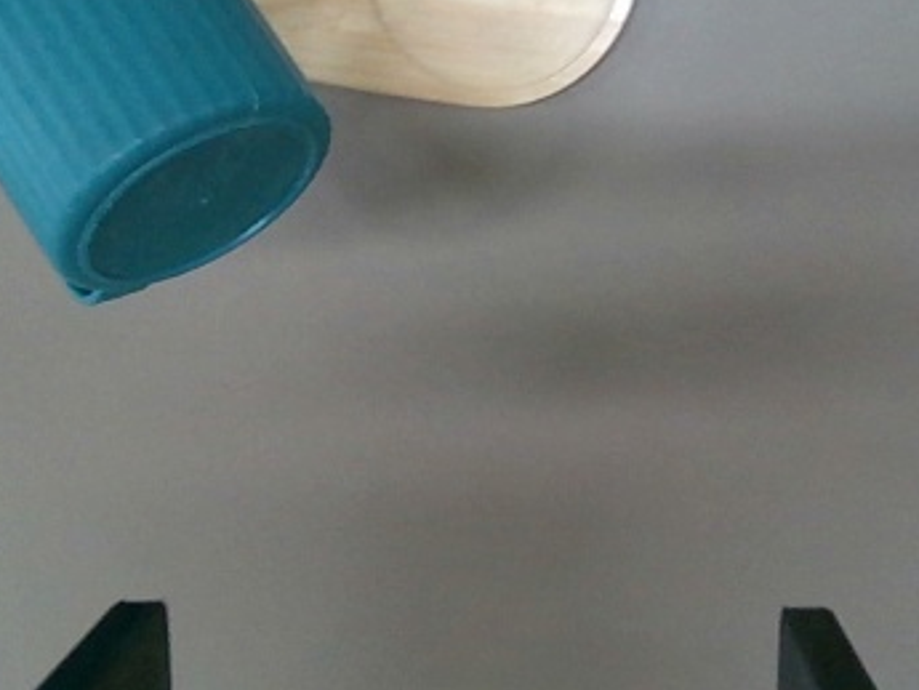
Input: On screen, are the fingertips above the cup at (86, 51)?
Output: no
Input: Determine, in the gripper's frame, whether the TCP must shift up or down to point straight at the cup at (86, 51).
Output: up
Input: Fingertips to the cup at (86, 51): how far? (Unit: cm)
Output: 15.2 centimeters
